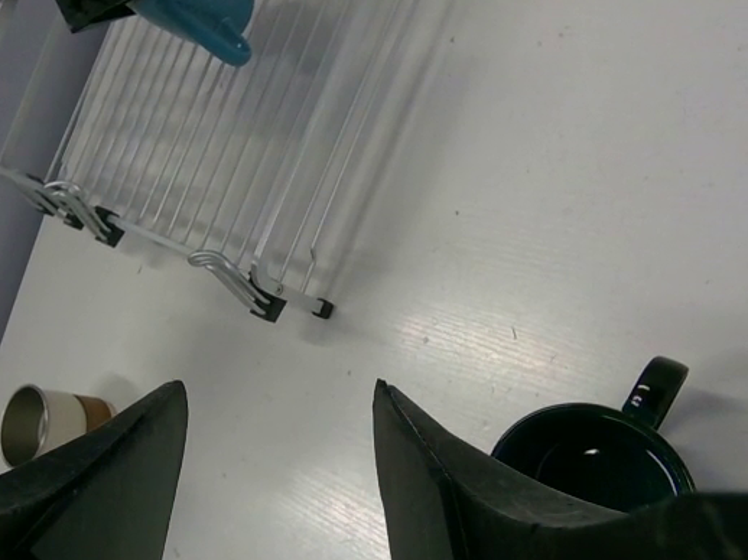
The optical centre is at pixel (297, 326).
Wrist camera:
Output the position of the tan cup minus the position of the fingertips, along camera axes x right, y down, z forward, in cm. [-21.8, 6.4, 35.1]
What move, in cm along the camera axes (x right, y down, z forward), would bring the gripper's fingertips exactly to the blue mug? [-6.8, -26.8, 29.8]
